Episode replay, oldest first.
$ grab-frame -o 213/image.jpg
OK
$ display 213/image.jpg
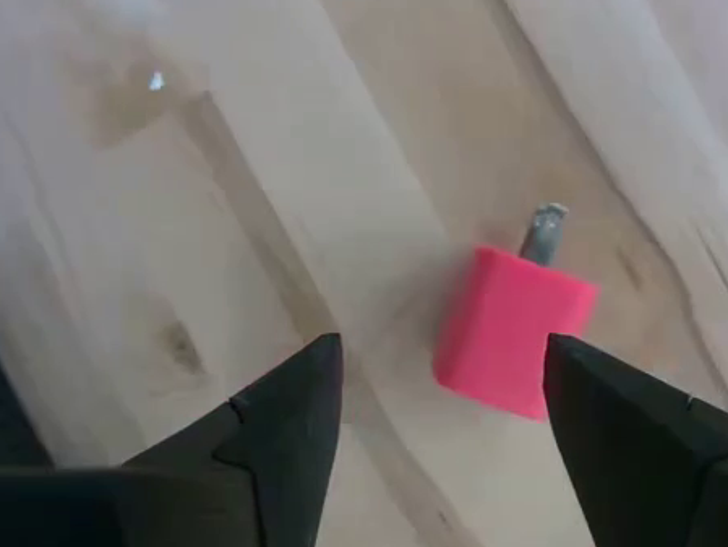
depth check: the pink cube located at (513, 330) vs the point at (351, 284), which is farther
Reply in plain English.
My answer is the point at (351, 284).
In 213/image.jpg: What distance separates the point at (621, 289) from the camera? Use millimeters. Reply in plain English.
I'd say 159 mm.
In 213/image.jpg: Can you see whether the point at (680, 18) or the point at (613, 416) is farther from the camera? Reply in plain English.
The point at (680, 18) is further.
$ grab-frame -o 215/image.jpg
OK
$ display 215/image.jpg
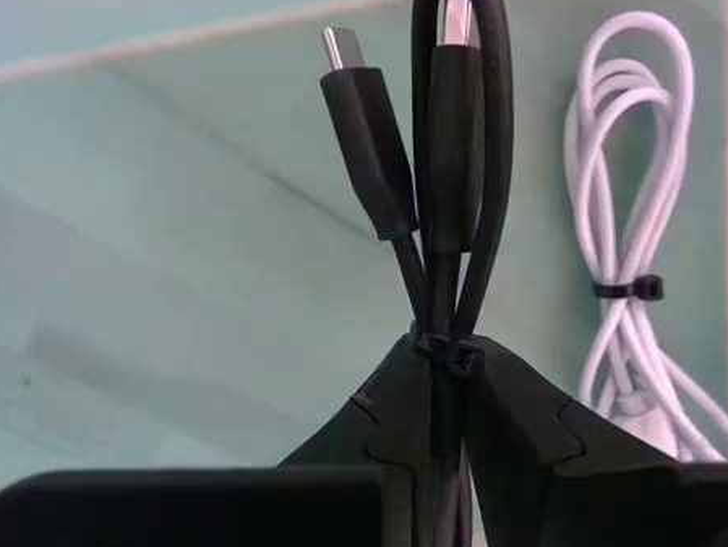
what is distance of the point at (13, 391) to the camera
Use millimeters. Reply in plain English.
Approximately 169 mm.
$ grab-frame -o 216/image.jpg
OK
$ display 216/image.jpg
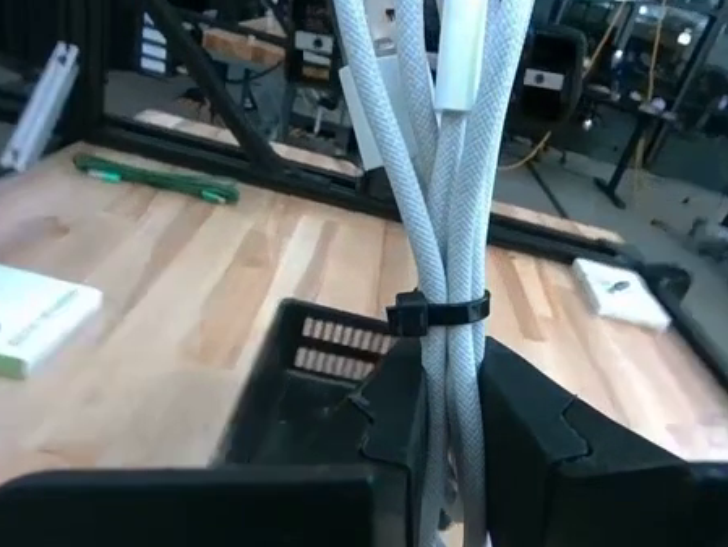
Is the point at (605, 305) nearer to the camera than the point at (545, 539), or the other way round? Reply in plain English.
The point at (545, 539), by the look of it.
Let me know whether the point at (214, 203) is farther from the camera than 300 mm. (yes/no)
yes
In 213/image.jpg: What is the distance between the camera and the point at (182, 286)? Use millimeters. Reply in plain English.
I'd estimate 173 mm.
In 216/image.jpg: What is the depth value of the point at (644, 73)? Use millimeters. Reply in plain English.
Its depth is about 3856 mm.
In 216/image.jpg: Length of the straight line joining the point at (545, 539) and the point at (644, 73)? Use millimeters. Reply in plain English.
That's roughly 4625 mm.
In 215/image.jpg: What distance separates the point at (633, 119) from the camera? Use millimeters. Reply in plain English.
It's about 134 mm away.
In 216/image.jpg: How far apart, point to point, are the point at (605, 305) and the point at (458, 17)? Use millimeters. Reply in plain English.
Roughly 557 mm.
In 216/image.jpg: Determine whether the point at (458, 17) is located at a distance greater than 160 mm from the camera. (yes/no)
no
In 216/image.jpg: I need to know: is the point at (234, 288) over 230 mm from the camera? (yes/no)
yes
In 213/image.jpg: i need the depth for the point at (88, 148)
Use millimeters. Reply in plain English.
It's roughly 174 mm from the lens.
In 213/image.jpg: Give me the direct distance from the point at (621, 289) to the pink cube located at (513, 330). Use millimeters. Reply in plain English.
Straight line: 44 mm.
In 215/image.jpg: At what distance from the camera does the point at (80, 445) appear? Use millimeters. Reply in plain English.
173 mm, roughly.
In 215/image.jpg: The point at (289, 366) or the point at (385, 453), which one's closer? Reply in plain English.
The point at (385, 453).
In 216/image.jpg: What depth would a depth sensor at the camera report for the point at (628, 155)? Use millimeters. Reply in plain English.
The camera is 4121 mm from the point at (628, 155).
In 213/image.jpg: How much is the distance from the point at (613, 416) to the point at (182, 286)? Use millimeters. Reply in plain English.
I get 137 mm.
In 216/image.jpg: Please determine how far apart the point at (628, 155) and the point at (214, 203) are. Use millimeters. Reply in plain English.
The distance is about 4318 mm.
